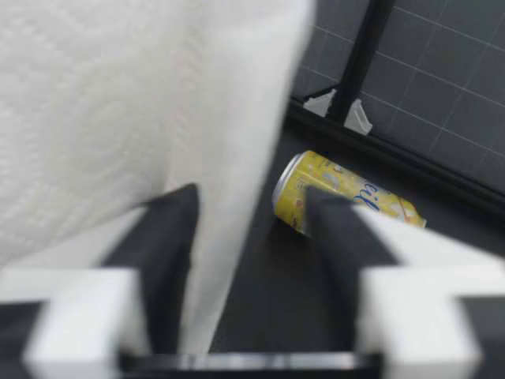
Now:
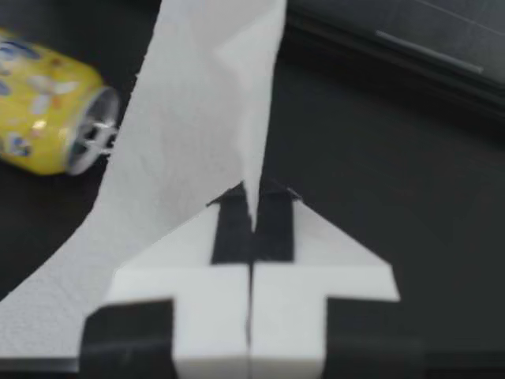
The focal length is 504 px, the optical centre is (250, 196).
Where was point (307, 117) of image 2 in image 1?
out of view
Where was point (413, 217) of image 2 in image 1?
out of view
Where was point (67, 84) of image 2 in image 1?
[409, 211]
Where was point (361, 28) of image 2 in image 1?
out of view
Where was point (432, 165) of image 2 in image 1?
out of view
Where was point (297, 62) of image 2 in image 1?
[504, 225]
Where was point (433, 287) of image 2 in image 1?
out of view
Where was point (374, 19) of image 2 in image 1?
out of view
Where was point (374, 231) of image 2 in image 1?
out of view
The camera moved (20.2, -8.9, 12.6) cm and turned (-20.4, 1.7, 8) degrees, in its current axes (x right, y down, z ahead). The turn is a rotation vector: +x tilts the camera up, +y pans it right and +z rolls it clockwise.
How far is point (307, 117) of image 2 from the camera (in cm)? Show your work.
In image 1: out of view, so can't triangulate
Estimated depth ≈ 34.7 cm
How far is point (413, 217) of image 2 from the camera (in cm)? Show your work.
In image 1: out of view, so can't triangulate
Estimated depth ≈ 31.7 cm
